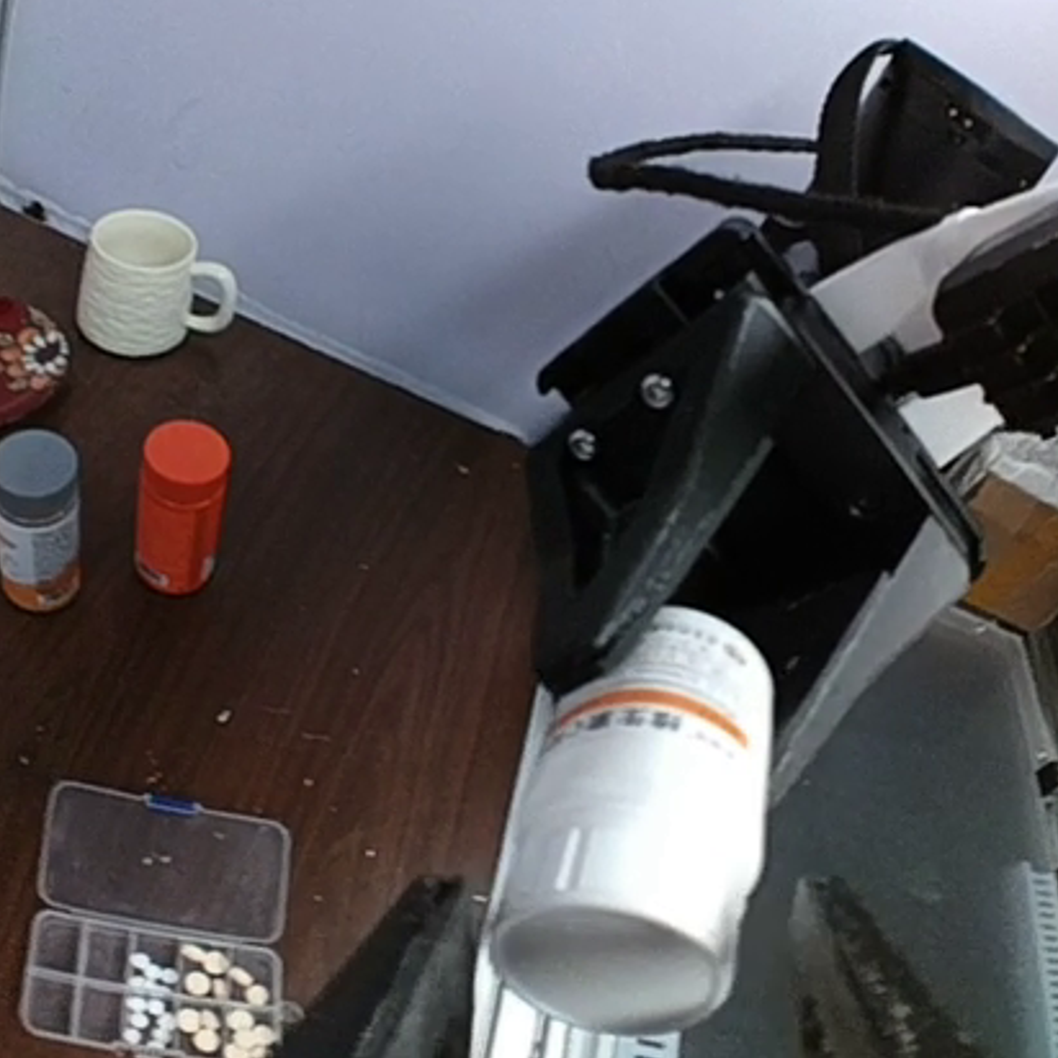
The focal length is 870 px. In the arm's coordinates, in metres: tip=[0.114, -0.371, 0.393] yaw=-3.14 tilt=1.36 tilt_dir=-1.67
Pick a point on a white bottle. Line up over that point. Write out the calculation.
White bottle: at (642, 817)
Spot straight below the gripper: (635, 920)
Error right in the picture ≈ -0.004 m
Error up in the picture ≈ 0.008 m
Picture right, in the arm's axes = (cos(yaw), sin(yaw)) = (cos(-3.14), sin(-3.14)) = (-1.000, -0.002)
Picture up, in the arm's axes = (-sin(yaw), cos(yaw)) = (0.002, -1.000)
Move = error right * picture right + error up * picture up = -0.004 * (-1.000, -0.002) + 0.008 * (0.002, -1.000) = (0.004, -0.008) m
Goal = tip + move = (0.114, -0.371) + (0.004, -0.008) = (0.118, -0.379) m
Distance to move = sqrt(0.004^2 + (-0.008)^2) = 0.009 m
Lined up before the move (within 0.02 m)? 0.009 < 0.02, so yes
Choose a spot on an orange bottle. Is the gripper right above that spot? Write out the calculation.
Orange bottle: at (181, 503)
Spot straight below the gripper: (635, 920)
Error right in the picture ≈ -0.154 m
Error up in the picture ≈ 0.301 m
Picture right, in the arm's axes = (cos(yaw), sin(yaw)) = (cos(-3.14), sin(-3.14)) = (-1.000, -0.002)
Picture up, in the arm's axes = (-sin(yaw), cos(yaw)) = (0.002, -1.000)
Move = error right * picture right + error up * picture up = -0.154 * (-1.000, -0.002) + 0.301 * (0.002, -1.000) = (0.155, -0.301) m
Goal = tip + move = (0.114, -0.371) + (0.155, -0.301) = (0.269, -0.672) m
Distance to move = sqrt(0.155^2 + (-0.301)^2) = 0.339 m
Lined up (within 0.02 m)? 0.339 >= 0.02, so no
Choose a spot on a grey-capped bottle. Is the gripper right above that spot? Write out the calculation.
Grey-capped bottle: at (32, 518)
Spot straight below the gripper: (635, 920)
Error right in the picture ≈ -0.226 m
Error up in the picture ≈ 0.249 m
Picture right, in the arm's axes = (cos(yaw), sin(yaw)) = (cos(-3.14), sin(-3.14)) = (-1.000, -0.002)
Picture up, in the arm's axes = (-sin(yaw), cos(yaw)) = (0.002, -1.000)
Move = error right * picture right + error up * picture up = -0.226 * (-1.000, -0.002) + 0.249 * (0.002, -1.000) = (0.226, -0.249) m
Goal = tip + move = (0.114, -0.371) + (0.226, -0.249) = (0.340, -0.620) m
Distance to move = sqrt(0.226^2 + (-0.249)^2) = 0.336 m
Lined up (within 0.02 m)? 0.336 >= 0.02, so no
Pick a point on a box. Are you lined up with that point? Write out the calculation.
Box: at (168, 866)
Spot straight below the gripper: (635, 920)
Error right in the picture ≈ -0.096 m
Error up in the picture ≈ 0.130 m
Picture right, in the arm's axes = (cos(yaw), sin(yaw)) = (cos(-3.14), sin(-3.14)) = (-1.000, -0.002)
Picture up, in the arm's axes = (-sin(yaw), cos(yaw)) = (0.002, -1.000)
Move = error right * picture right + error up * picture up = -0.096 * (-1.000, -0.002) + 0.130 * (0.002, -1.000) = (0.096, -0.130) m
Goal = tip + move = (0.114, -0.371) + (0.096, -0.130) = (0.210, -0.501) m
Distance to move = sqrt(0.096^2 + (-0.130)^2) = 0.162 m
Lined up (within 0.02 m)? 0.162 >= 0.02, so no
